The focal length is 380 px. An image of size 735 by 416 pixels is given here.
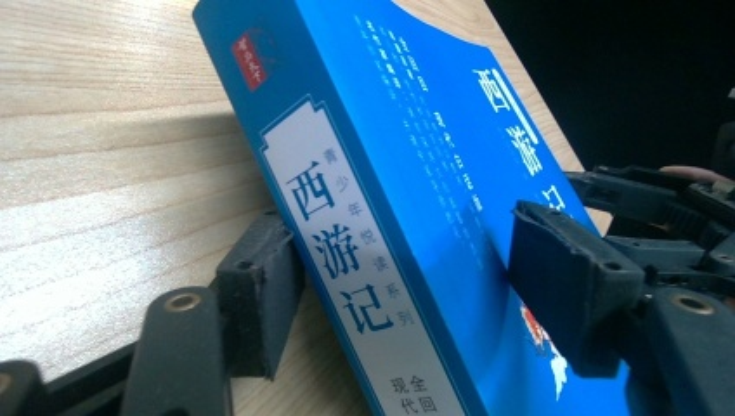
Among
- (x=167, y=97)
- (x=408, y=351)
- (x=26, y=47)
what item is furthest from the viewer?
(x=167, y=97)

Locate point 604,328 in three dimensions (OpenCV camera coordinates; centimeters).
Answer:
(4.3, 2.2, 6.8)

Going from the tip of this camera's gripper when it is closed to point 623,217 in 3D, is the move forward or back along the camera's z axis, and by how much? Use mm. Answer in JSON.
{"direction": "forward", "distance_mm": 111}

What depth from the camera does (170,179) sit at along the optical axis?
105mm

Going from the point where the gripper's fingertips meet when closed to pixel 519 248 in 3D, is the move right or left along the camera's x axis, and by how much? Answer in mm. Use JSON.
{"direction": "right", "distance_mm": 27}

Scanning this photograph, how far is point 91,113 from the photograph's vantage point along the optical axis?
0.098 metres

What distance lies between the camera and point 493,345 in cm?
7.8

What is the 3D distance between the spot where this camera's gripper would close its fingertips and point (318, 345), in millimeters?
43

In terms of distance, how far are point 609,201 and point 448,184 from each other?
176 millimetres

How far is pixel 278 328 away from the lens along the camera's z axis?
76 mm

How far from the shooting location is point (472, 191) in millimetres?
101

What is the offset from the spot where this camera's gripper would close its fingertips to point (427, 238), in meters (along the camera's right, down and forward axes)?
(0.002, -0.001, -0.037)

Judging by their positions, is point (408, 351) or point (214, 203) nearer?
point (408, 351)

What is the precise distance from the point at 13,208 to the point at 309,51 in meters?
0.072

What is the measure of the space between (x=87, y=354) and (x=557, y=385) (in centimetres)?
10.8

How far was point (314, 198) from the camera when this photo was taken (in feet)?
0.260

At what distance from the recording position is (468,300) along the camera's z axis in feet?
0.256

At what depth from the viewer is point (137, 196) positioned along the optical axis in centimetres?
9.8

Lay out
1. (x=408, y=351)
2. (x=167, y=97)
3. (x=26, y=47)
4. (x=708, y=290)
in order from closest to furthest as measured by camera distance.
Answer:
(x=408, y=351) → (x=26, y=47) → (x=167, y=97) → (x=708, y=290)

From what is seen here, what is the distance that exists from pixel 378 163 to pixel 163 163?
2.68 inches

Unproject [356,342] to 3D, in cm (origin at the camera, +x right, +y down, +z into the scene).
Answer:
(-0.3, 2.9, 8.0)

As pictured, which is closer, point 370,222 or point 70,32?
point 370,222

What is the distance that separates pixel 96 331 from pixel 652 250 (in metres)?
0.188

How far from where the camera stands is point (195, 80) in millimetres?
124

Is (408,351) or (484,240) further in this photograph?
(484,240)

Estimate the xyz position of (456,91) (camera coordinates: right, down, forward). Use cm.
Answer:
(3.2, -4.2, 13.5)
